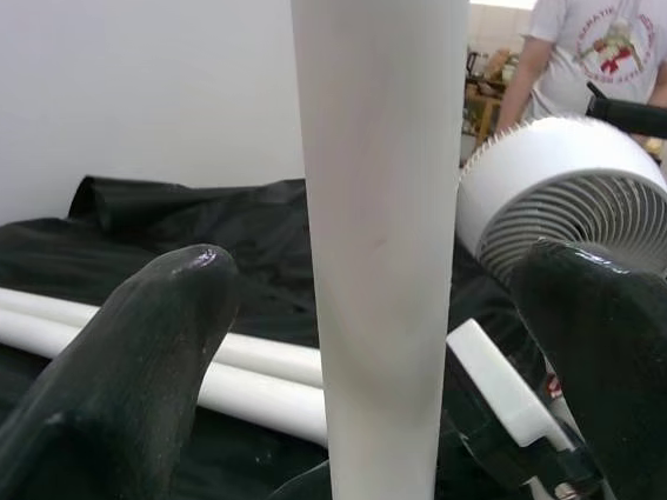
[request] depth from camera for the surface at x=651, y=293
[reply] About 2.8 in
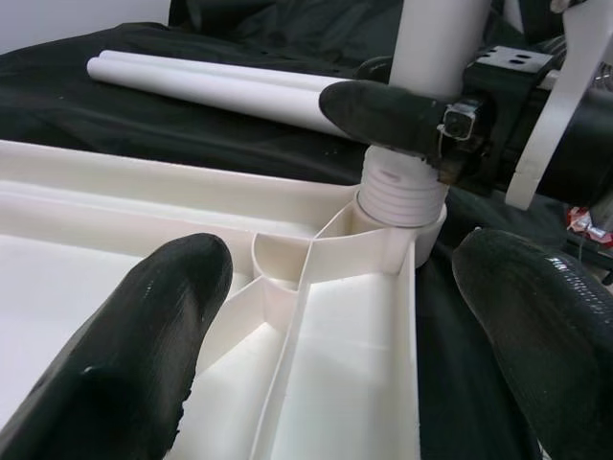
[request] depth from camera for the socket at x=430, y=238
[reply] About 9.3 in
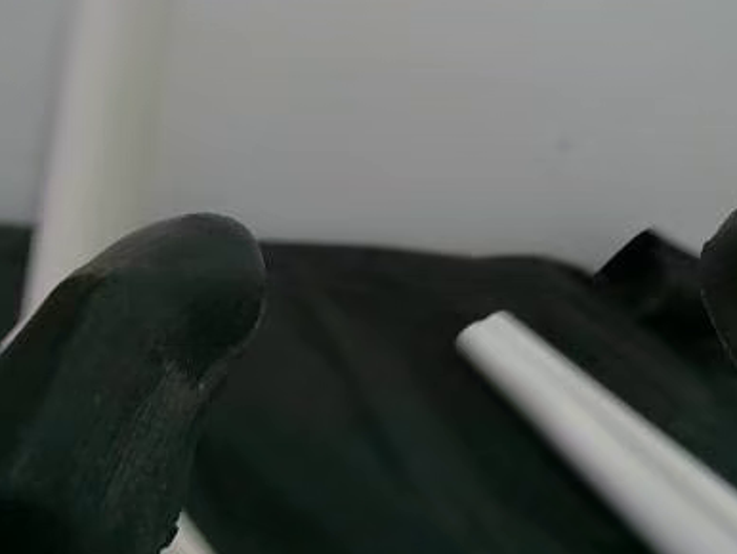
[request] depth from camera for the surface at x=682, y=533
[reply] About 16.1 in
